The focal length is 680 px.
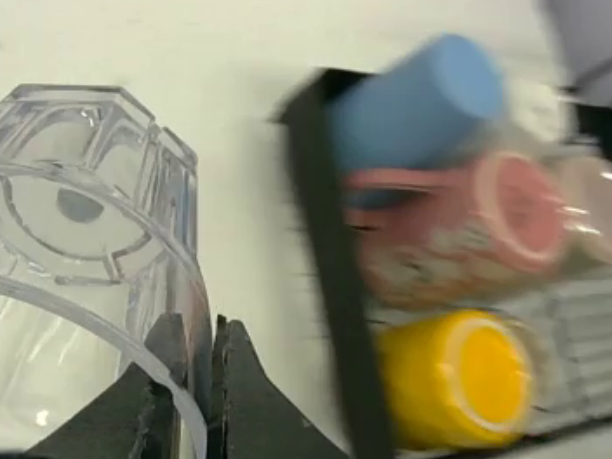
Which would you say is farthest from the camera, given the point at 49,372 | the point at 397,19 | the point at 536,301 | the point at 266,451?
the point at 397,19

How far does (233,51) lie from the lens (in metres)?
0.550

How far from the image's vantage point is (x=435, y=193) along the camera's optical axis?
45.3 cm

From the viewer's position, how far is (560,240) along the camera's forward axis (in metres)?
0.455

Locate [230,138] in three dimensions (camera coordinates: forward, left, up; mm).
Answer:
(518, 59, 69)

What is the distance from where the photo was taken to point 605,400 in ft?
2.086

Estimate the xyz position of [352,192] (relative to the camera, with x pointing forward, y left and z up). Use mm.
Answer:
(474, -30, 25)

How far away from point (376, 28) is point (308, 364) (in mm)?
340

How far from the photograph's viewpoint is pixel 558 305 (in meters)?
0.633

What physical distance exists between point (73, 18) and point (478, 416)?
0.383 m

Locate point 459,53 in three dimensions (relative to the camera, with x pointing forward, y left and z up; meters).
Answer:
(0.445, -0.096, 0.111)

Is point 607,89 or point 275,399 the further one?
point 607,89

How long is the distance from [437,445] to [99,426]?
374 mm

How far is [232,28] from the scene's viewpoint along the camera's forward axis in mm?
558

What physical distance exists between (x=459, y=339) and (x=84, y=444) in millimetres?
362

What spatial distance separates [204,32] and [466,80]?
217 millimetres

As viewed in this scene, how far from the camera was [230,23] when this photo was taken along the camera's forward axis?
559mm

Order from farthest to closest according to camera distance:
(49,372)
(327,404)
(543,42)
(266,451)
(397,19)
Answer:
(543,42) > (397,19) > (327,404) > (49,372) > (266,451)

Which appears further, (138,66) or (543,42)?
(543,42)

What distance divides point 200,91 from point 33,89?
0.132 meters

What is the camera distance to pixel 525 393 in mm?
437

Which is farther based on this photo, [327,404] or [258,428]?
[327,404]

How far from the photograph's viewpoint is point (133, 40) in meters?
0.499
